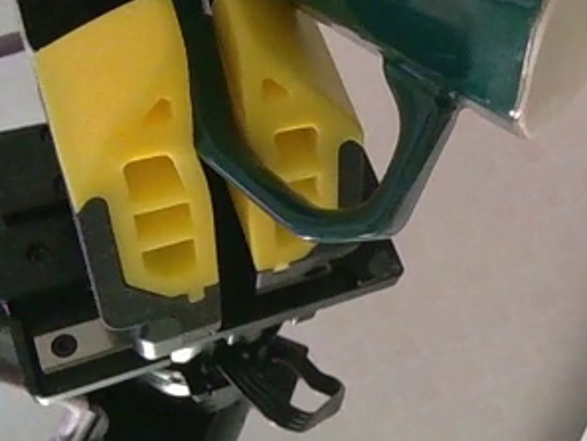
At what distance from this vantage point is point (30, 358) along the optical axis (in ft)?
0.642

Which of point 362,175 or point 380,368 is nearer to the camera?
point 362,175

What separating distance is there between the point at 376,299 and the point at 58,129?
653mm

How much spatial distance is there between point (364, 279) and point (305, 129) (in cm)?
5.9

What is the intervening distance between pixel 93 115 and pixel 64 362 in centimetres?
7.8

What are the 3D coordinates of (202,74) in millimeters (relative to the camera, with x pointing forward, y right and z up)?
(145, -16, 26)

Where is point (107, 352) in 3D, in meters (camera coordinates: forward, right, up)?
(0.198, -0.044, -0.032)

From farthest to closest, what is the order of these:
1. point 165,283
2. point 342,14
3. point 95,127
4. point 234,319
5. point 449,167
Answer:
point 449,167, point 234,319, point 165,283, point 95,127, point 342,14

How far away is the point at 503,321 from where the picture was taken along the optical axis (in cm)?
77.7

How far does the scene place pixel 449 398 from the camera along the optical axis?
0.790 meters

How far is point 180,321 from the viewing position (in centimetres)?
17.2

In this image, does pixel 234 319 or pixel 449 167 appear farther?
pixel 449 167

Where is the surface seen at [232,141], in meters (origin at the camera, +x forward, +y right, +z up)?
(0.144, -0.011, 0.014)

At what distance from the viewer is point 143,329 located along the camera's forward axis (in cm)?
17.1

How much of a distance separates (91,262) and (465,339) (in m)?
0.671

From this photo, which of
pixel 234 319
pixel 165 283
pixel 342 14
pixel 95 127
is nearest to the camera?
pixel 342 14

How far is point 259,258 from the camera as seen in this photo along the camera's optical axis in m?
0.172

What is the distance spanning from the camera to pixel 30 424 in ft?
2.656

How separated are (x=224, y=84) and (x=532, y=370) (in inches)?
27.98

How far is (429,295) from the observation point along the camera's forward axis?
77.8 centimetres

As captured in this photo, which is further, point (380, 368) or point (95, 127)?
point (380, 368)

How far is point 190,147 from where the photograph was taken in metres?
0.145

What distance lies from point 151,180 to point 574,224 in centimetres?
68.6
